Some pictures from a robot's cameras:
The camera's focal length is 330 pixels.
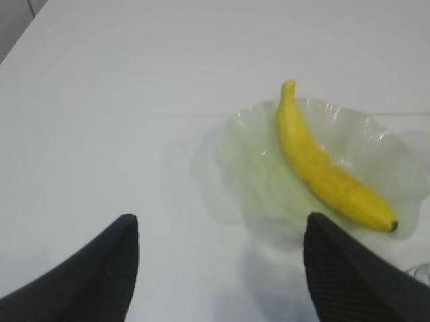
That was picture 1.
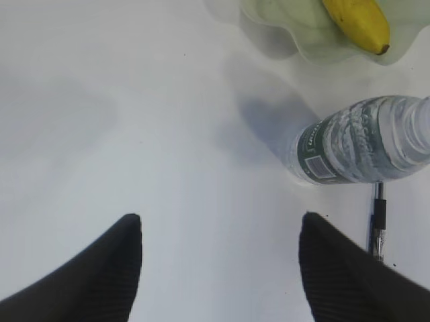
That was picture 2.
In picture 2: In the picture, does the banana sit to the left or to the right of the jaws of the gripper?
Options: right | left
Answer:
right
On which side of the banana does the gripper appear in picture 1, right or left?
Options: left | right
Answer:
left
